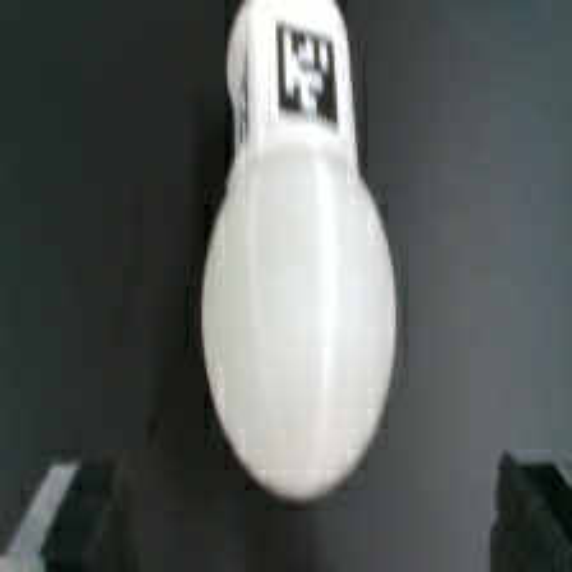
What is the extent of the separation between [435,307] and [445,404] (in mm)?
22

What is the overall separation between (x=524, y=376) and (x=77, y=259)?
0.579 ft

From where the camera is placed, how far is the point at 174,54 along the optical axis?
175mm

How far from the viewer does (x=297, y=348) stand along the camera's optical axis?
3.94 inches

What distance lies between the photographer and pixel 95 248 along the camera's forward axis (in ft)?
0.518

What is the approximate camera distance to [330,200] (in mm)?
108

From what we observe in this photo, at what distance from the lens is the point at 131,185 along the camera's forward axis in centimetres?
16.4

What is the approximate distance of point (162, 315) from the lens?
0.155 meters

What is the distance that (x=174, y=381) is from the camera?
151 millimetres

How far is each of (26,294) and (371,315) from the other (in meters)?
0.130

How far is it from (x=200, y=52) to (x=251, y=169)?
79mm

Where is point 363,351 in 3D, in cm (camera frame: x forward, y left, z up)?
(10.3, -1.9, -1.0)

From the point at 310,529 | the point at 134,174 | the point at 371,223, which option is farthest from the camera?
the point at 134,174

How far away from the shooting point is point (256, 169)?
0.112m

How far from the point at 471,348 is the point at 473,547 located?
0.042m

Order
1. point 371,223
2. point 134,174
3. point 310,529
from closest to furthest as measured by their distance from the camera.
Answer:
point 371,223
point 310,529
point 134,174

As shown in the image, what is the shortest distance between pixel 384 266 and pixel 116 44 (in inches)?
5.17

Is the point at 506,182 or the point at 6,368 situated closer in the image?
the point at 6,368

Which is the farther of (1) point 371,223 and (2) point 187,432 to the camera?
(2) point 187,432

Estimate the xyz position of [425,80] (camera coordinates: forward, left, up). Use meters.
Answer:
(0.181, -0.060, 0.050)

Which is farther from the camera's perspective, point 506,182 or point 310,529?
point 506,182

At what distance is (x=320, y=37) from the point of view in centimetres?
13.2

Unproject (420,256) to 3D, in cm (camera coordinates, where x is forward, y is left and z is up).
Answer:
(16.5, -5.3, 0.6)
